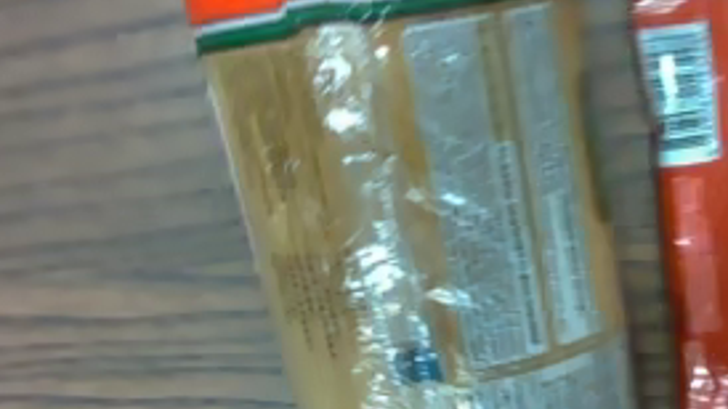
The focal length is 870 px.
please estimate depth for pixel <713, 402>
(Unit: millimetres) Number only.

206

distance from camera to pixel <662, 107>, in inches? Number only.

7.8

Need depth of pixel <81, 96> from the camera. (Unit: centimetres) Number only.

22.3

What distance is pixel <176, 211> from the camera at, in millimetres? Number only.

227

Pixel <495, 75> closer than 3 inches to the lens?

No.

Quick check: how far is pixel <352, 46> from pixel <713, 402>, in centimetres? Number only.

12.5

